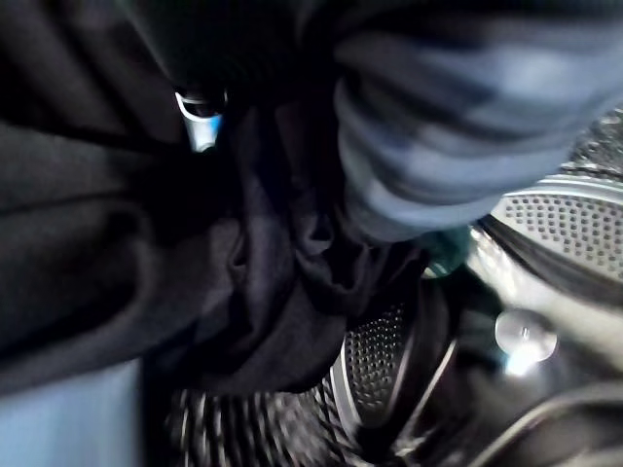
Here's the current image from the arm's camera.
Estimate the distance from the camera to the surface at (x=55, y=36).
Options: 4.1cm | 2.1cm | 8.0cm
8.0cm

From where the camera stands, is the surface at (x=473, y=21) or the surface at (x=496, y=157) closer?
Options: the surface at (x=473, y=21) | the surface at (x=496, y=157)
the surface at (x=473, y=21)

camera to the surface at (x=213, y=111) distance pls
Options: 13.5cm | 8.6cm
8.6cm

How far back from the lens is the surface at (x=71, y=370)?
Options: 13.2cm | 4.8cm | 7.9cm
7.9cm

